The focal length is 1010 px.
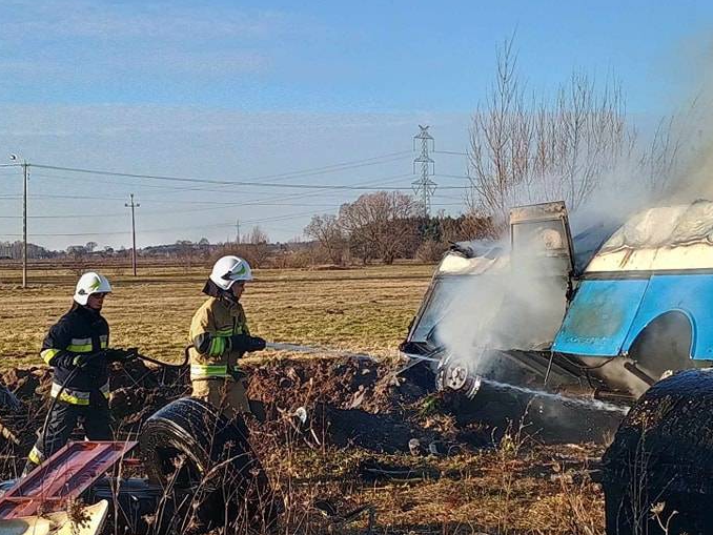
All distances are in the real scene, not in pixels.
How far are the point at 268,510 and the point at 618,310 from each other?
4663 millimetres

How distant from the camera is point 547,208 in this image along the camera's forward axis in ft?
31.8

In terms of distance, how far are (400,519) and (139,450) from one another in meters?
1.80

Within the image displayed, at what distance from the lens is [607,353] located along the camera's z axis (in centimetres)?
869

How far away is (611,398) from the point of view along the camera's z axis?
29.5 feet

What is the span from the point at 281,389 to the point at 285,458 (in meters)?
3.28

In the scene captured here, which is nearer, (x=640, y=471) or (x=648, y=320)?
(x=640, y=471)

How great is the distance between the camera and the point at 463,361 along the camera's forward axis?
10.5 m

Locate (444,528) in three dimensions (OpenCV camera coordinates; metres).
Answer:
(0.50, 1.48, 5.76)

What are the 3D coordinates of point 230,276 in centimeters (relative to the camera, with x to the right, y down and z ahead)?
(-92, 7, 733)

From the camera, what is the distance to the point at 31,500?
4.73m

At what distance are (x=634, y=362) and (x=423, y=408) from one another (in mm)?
2316

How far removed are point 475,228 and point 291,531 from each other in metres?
19.5

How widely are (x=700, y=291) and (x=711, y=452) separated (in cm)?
406

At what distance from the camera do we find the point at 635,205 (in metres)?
9.95

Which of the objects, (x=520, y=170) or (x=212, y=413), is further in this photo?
(x=520, y=170)

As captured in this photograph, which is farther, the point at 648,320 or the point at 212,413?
the point at 648,320

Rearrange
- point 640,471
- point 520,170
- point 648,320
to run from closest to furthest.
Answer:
point 640,471
point 648,320
point 520,170

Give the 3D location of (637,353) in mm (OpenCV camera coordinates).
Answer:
(2385, 732, 8647)

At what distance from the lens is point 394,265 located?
6792 centimetres

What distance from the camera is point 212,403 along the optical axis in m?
7.28

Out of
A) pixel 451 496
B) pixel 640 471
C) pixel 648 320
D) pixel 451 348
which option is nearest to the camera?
pixel 640 471

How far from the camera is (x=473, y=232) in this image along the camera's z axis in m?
24.3
